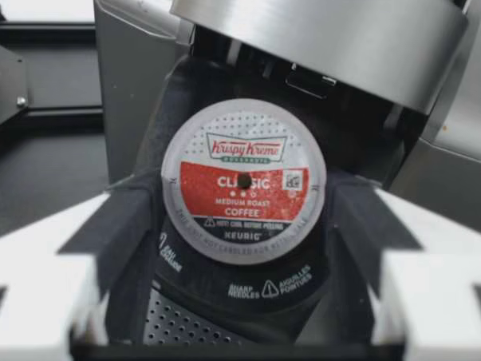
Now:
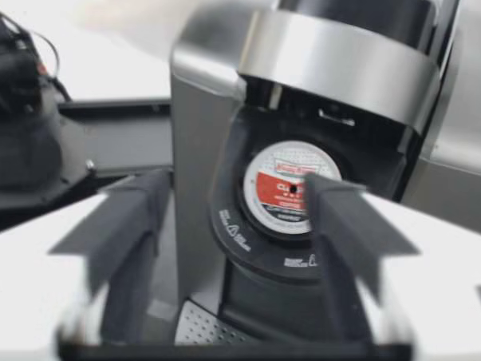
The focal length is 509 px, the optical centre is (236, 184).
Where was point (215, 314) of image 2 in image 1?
[160, 289]
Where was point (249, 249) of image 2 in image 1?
[179, 268]
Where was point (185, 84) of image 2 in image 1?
[113, 18]
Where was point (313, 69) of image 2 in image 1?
[283, 20]
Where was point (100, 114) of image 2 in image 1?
[39, 39]
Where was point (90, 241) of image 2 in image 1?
on the gripper
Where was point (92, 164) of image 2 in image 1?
[24, 102]
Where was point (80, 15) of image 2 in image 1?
out of view
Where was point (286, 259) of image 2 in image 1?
[232, 285]
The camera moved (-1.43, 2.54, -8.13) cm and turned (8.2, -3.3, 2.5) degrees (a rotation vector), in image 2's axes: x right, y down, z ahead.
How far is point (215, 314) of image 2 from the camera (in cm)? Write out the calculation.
Match in image 1: (160, 289)
Lens distortion: small
With the camera's turn undone = (160, 289) rotated by (-8.2, 3.3, -2.5) degrees = (194, 370)
Disparity in y = 370 − 314 = 56 px
Pixels from centre = 370 − 184 = 186 px
Depth = (focal length × move down − pixels from centre × move ahead) ÷ disparity = (509 × 2.54 − 186 × (-8.13)) ÷ 56 = (1292.86 − (-1512.18)) ÷ 56 = 2805.04 ÷ 56 = 50.1 cm
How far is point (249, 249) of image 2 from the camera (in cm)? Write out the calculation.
Match in image 1: (179, 268)
Lens distortion: small
With the camera's turn undone = (179, 268) rotated by (-8.2, 3.3, -2.5) degrees = (213, 346)
Disparity in y = 346 − 249 = 97 px
Pixels from centre = 346 − 184 = 162 px
Depth = (focal length × move down − pixels from centre × move ahead) ÷ disparity = (509 × 2.54 − 162 × (-8.13)) ÷ 97 = (1292.86 − (-1317.06)) ÷ 97 = 2609.92 ÷ 97 = 26.9 cm
